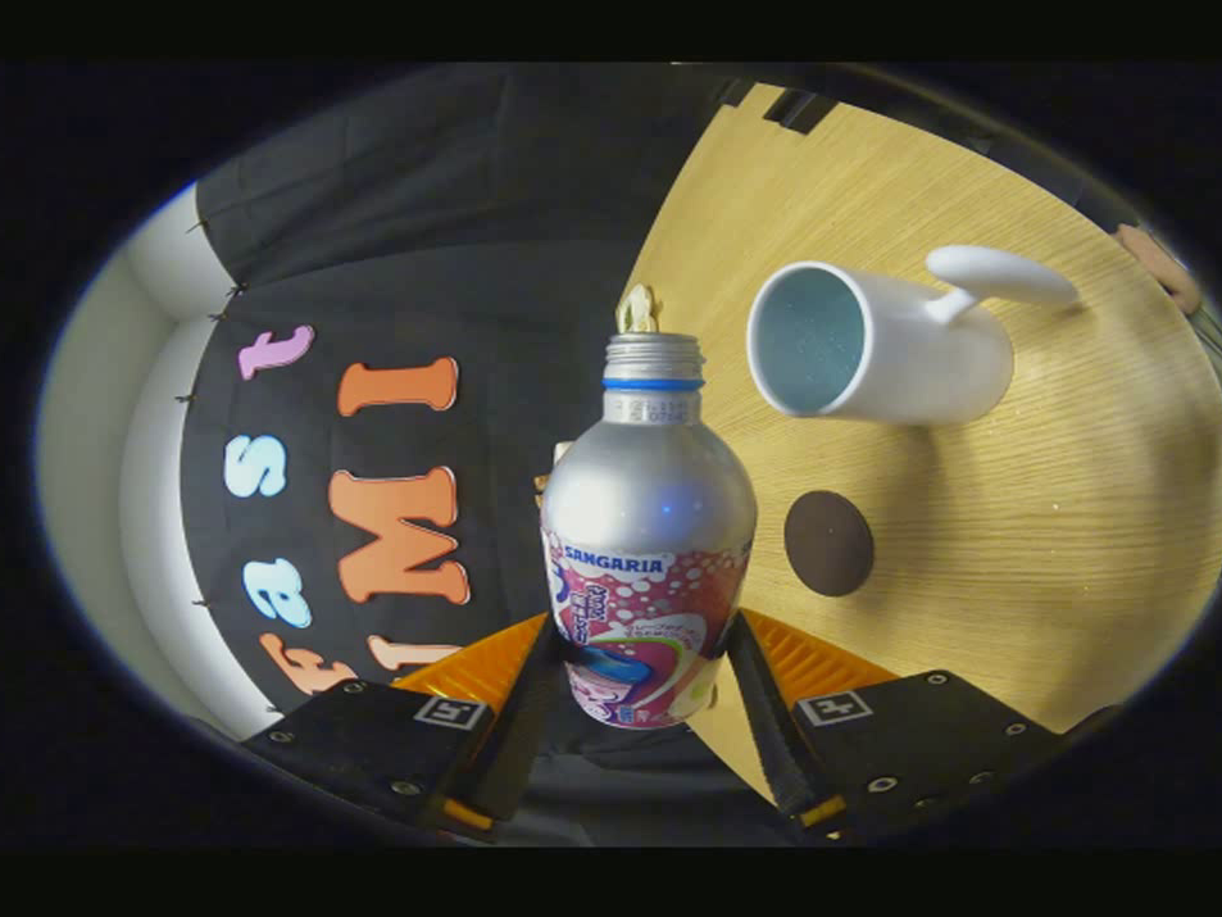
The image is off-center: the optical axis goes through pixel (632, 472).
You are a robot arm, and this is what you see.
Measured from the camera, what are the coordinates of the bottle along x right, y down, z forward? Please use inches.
(0.2, 0.6, 3.7)
